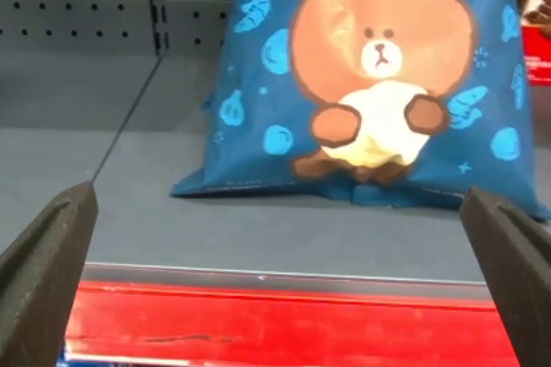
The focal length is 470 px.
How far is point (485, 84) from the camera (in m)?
0.23
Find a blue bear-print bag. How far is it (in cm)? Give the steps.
Position in the image: (369, 106)
Endpoints: (218, 66), (528, 86)
Span in the image = √((528 - 218)² + (86 - 66)²) = 311 px
True span ≈ 16.5 cm
Depth = focal length · true span / span in the image = 470 · 16.5 / 311 = 24.9 cm
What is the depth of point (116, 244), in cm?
25.1
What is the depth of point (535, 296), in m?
0.09
